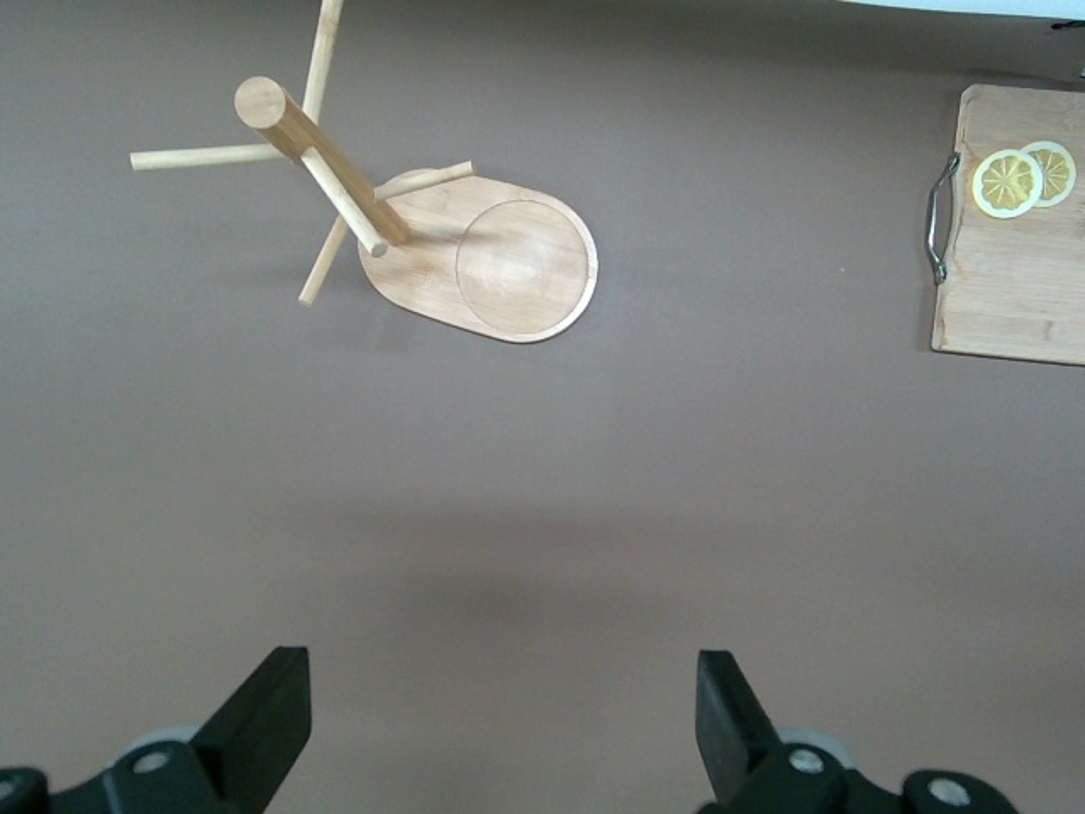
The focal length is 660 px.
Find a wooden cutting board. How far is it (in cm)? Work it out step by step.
Location: (1016, 289)
Edges: (1005, 87), (1005, 358)
Size in the image = 358 - 87 = 271 px
Physical size ~ 23.9 cm
Distance from the camera = focal length * physical size / size in the image = 660 * 23.9 / 271 = 58.2 cm
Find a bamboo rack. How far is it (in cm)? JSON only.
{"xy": [509, 265], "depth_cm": 59.2}
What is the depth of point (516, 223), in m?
0.591
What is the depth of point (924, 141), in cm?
59.2
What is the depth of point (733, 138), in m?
0.594
